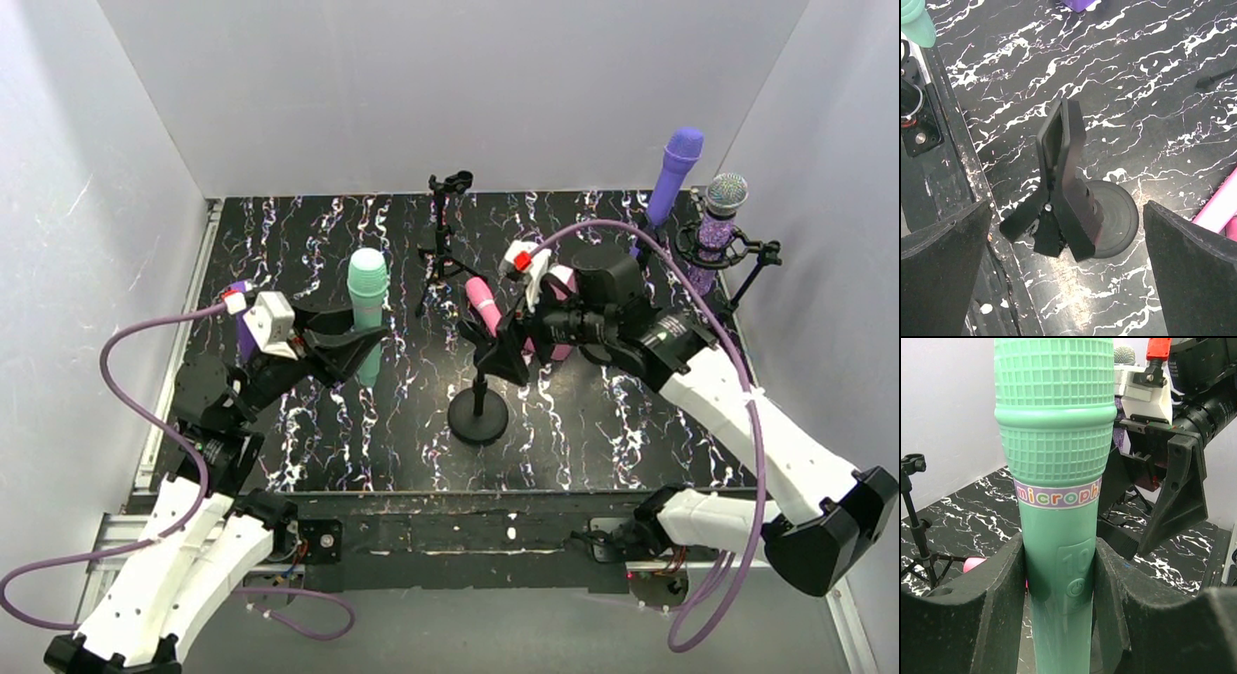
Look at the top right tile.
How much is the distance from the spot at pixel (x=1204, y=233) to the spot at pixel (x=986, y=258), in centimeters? 38.0 cm
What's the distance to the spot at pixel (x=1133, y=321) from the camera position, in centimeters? Roughly 35.6 cm.
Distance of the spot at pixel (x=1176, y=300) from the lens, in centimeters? 10.1 cm.
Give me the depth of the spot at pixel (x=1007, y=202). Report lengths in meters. That's 0.426 m.
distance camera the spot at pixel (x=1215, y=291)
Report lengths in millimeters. 75 mm from the camera.
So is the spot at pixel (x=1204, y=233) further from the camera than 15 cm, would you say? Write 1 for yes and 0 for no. 0
